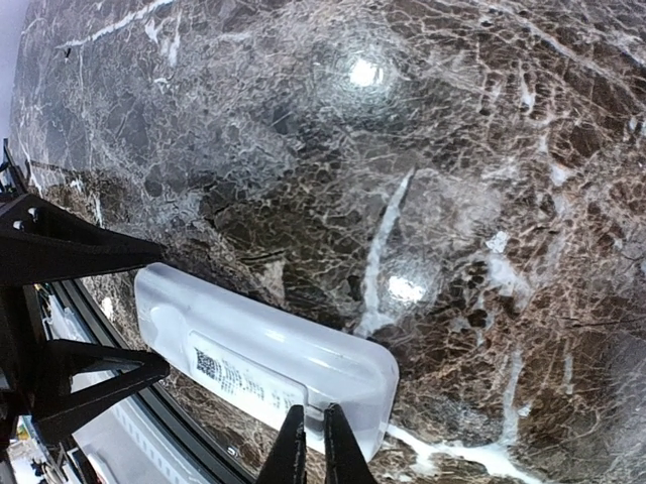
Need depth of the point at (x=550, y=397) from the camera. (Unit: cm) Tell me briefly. Approximately 8 centimeters.
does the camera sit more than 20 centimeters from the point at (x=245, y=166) No
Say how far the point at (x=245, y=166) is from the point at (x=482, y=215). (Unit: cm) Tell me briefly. I'd say 8 centimeters.
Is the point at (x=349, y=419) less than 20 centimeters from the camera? Yes
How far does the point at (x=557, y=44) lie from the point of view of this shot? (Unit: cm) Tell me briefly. It's 6 centimeters away.
